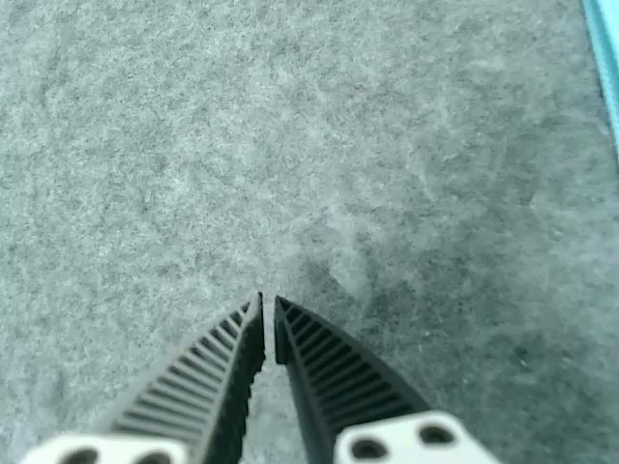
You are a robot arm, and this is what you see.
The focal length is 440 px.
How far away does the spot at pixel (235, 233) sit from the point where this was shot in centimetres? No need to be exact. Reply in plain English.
In camera coordinates, the spot at pixel (235, 233) has a depth of 17 centimeters.
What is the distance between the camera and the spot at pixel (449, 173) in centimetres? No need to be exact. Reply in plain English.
From where the picture was taken, the spot at pixel (449, 173) is about 16 centimeters away.
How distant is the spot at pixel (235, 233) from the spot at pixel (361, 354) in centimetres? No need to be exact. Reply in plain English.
Taking depth into account, the spot at pixel (361, 354) and the spot at pixel (235, 233) are 9 centimeters apart.
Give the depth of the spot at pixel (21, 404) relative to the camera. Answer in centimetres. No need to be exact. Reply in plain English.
The spot at pixel (21, 404) sits 17 centimeters from the camera.
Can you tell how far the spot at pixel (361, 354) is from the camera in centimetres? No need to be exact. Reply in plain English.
In camera coordinates, the spot at pixel (361, 354) has a depth of 10 centimeters.
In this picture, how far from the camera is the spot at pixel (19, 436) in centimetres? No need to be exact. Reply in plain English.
In camera coordinates, the spot at pixel (19, 436) has a depth of 16 centimeters.
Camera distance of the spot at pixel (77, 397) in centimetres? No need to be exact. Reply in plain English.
The distance between the lens and the spot at pixel (77, 397) is 16 centimeters.
